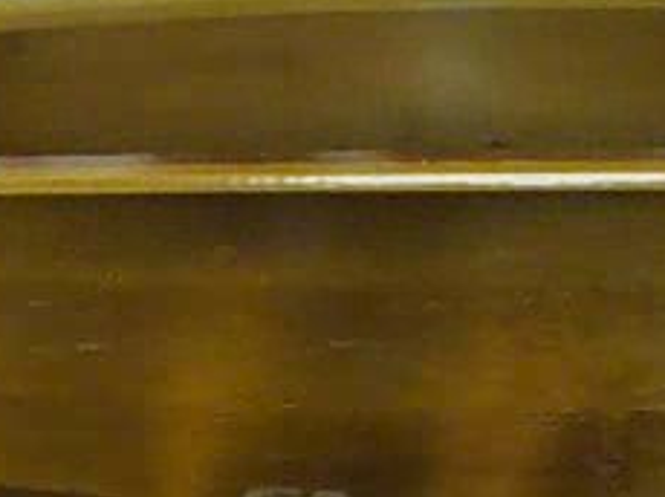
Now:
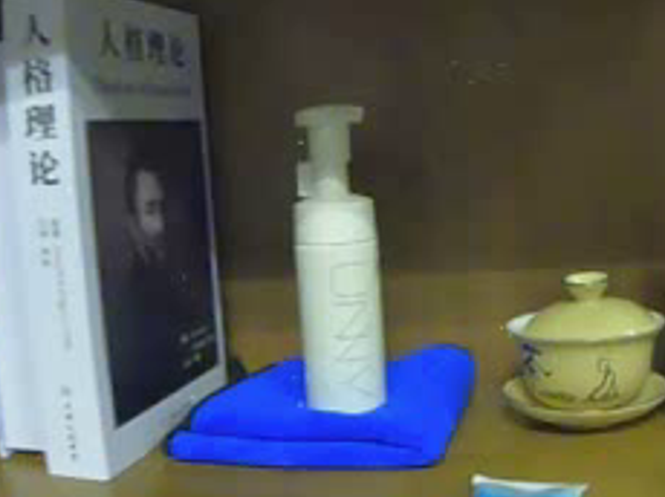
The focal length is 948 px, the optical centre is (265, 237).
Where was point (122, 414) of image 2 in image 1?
out of view
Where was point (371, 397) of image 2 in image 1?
out of view
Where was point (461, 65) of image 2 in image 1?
out of view
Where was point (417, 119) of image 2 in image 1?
out of view
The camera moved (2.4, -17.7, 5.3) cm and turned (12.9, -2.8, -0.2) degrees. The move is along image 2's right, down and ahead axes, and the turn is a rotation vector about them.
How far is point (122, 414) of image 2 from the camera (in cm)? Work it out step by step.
In image 1: out of view, so can't triangulate
Estimated depth ~ 45.1 cm
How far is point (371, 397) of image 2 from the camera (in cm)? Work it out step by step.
In image 1: out of view, so can't triangulate
Estimated depth ~ 48.2 cm
